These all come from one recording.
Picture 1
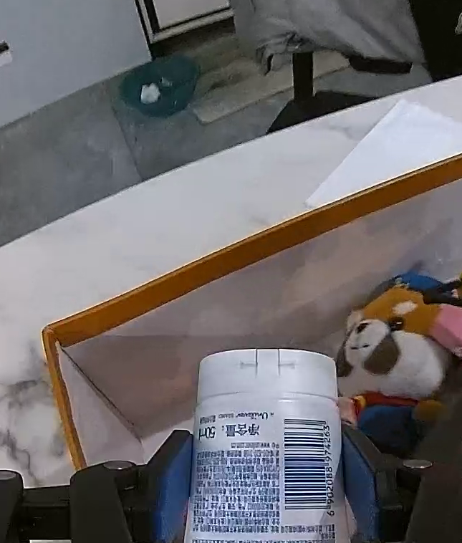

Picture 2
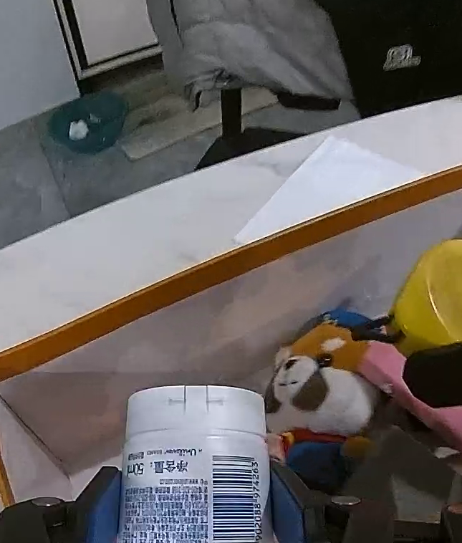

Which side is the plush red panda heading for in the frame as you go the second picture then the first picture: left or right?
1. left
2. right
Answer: 2.
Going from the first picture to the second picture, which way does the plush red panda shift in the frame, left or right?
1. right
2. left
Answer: 2.
